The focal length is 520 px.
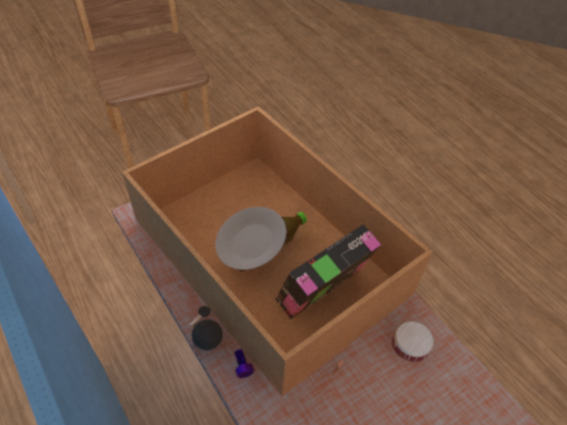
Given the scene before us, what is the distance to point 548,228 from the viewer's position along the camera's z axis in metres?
2.349

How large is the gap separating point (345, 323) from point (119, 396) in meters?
1.113

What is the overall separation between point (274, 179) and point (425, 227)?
3.640ft

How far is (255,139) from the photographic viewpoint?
1.445 m

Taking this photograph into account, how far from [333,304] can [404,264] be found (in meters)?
0.185

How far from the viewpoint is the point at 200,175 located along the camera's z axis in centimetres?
138.8

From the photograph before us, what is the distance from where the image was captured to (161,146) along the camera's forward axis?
8.567 ft

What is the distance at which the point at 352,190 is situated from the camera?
1205 millimetres

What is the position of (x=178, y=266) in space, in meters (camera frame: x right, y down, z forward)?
(-0.247, 0.129, 1.219)

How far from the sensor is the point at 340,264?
1.073 metres

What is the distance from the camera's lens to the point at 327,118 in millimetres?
2794

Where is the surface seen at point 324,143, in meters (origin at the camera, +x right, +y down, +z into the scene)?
(0.208, -0.348, 2.668)

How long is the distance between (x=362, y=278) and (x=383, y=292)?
0.199 meters

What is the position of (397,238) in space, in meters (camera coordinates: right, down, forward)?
(0.251, 0.057, 1.153)

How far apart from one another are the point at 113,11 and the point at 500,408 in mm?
2091

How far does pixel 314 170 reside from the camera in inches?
50.94

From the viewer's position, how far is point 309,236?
1319mm
